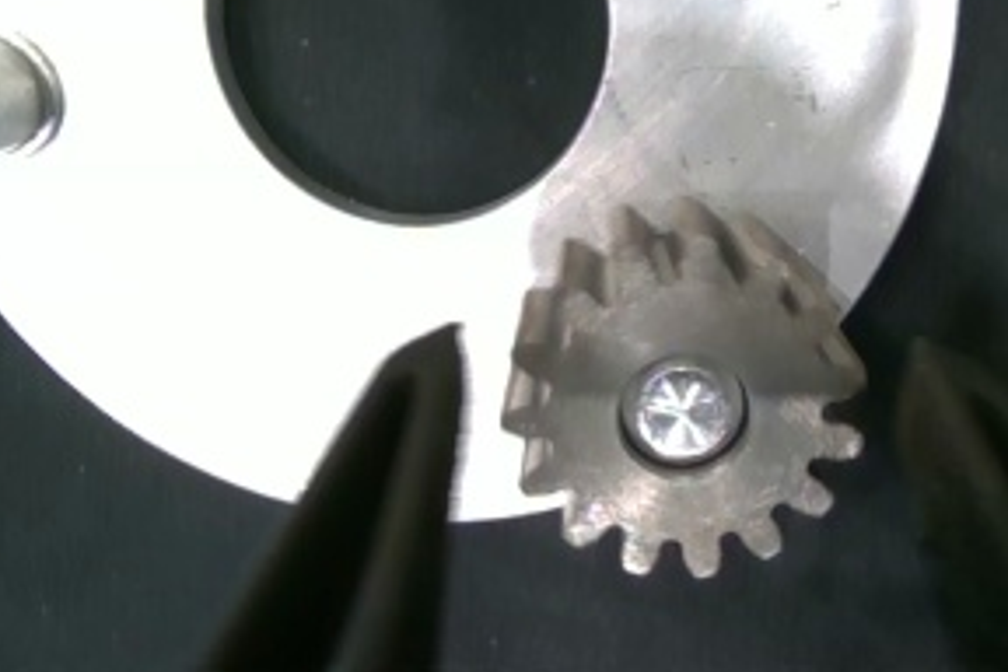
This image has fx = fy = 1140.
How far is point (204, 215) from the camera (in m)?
0.151
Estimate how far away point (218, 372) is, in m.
0.159
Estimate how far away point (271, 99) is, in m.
0.150
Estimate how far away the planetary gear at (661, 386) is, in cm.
12.0
